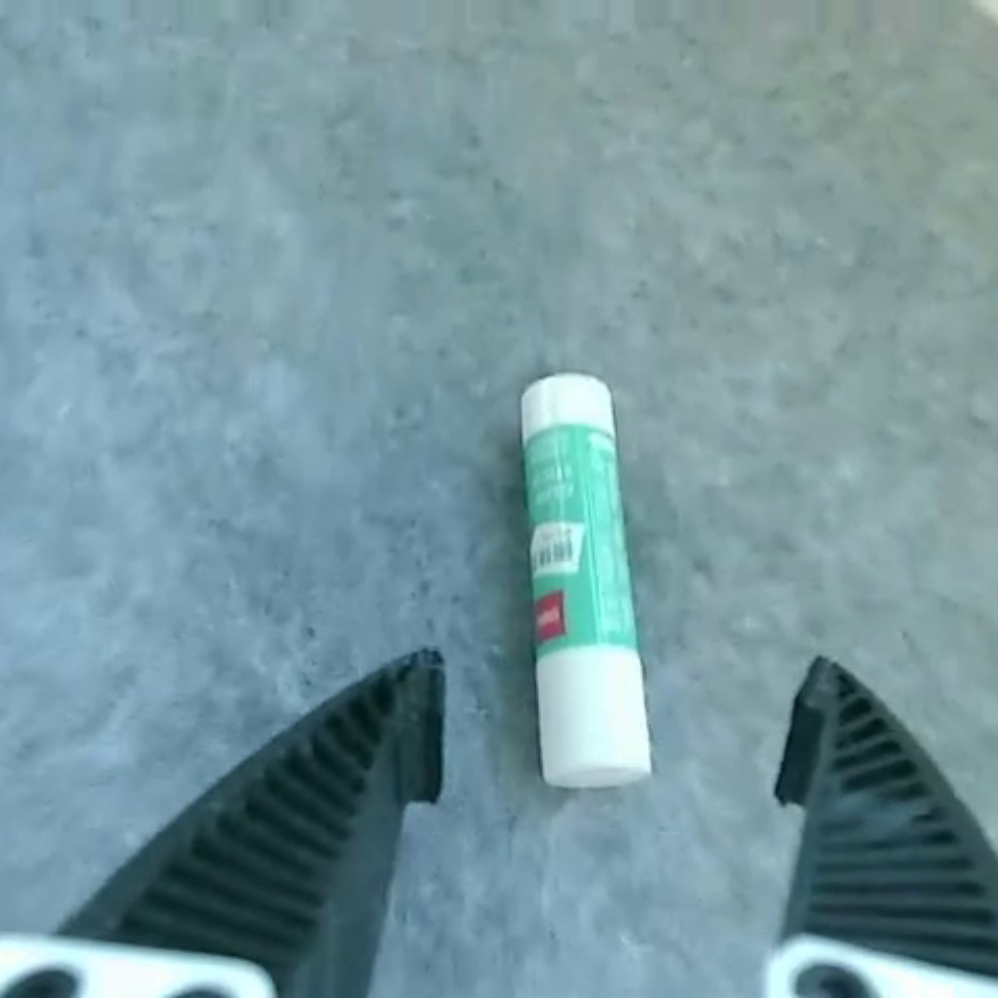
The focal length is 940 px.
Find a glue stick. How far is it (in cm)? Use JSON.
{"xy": [587, 664], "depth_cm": 17.2}
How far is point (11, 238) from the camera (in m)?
0.220
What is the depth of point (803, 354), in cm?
23.8
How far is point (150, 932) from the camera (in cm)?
7.9
